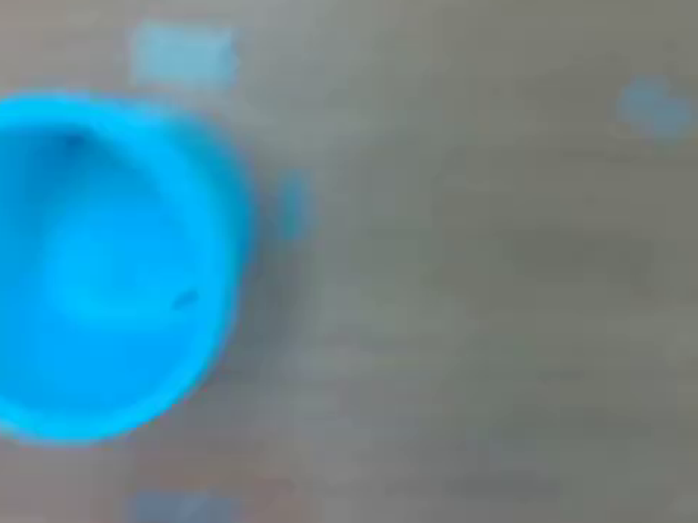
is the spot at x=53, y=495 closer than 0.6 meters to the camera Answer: Yes
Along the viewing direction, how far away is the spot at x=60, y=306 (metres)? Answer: 0.327 meters
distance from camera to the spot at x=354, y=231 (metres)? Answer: 0.322 meters
